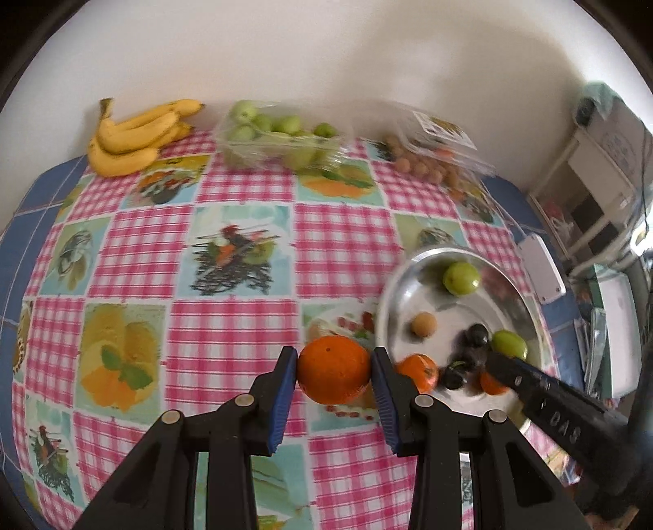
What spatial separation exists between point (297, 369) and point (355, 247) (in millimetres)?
187

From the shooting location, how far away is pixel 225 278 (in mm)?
228

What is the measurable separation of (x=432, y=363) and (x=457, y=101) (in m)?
0.468

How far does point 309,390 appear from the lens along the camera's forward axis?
0.109m

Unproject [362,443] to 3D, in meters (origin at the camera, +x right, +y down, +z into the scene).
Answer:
(0.027, 0.133, 0.182)

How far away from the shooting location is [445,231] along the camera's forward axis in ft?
1.042

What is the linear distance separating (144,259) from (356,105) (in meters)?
0.403

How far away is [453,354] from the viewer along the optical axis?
237 millimetres

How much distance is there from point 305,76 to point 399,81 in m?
0.159

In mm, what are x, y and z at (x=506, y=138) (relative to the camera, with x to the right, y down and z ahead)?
(399, -338, 391)

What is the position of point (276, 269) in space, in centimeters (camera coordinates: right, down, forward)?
(-5.3, -1.7, 24.3)

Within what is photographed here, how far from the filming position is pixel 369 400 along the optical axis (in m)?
0.202

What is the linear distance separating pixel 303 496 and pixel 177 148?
0.490 meters

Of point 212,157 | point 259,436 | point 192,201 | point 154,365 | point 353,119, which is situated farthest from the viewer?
point 353,119

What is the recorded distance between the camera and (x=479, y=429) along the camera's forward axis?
60mm

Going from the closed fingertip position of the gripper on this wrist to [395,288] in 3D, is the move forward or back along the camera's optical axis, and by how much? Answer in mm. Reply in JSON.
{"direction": "forward", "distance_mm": 93}

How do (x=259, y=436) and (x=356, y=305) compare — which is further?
(x=356, y=305)

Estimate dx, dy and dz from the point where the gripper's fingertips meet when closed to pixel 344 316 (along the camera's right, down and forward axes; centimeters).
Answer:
(1.3, -0.7, 10.4)

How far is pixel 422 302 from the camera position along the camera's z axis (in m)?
0.257

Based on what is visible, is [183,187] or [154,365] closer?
[154,365]

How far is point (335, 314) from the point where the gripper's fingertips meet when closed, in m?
0.104

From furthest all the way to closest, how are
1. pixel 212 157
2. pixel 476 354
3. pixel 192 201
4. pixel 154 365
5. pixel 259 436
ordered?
pixel 212 157
pixel 192 201
pixel 476 354
pixel 154 365
pixel 259 436

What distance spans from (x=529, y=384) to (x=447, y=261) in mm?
187

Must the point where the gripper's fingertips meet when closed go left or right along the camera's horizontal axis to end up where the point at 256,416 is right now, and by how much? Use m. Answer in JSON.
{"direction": "left", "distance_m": 0.024}

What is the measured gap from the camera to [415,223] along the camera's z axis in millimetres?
311

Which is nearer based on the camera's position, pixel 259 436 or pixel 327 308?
pixel 259 436

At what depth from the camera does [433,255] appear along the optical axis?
255 mm
